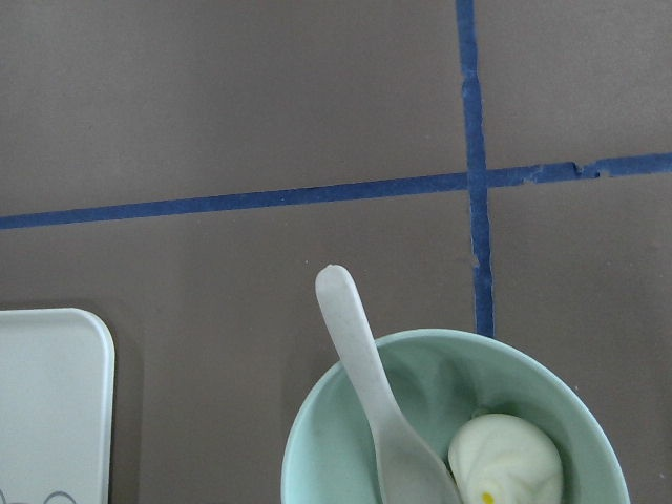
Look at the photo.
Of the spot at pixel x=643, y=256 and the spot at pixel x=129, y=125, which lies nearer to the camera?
the spot at pixel x=643, y=256

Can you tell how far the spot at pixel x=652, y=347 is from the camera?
22.8 centimeters

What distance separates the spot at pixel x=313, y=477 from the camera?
22.5 centimeters

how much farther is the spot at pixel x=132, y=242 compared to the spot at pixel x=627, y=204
8.6 centimeters

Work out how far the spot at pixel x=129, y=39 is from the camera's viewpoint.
35.2 centimeters

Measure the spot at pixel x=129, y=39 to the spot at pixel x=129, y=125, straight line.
6.7 centimeters

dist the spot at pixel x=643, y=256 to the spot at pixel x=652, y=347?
4.3 centimeters

